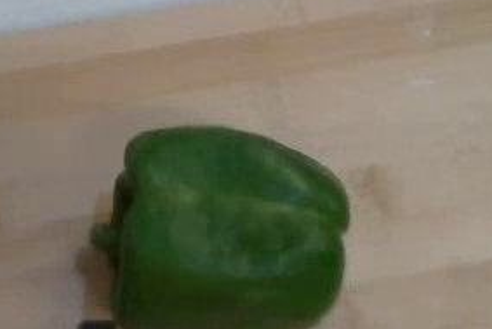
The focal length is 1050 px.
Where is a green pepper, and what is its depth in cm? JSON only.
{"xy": [223, 244], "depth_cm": 33.6}
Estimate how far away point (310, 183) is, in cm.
35.3
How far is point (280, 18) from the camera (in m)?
0.457
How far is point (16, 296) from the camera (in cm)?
39.3
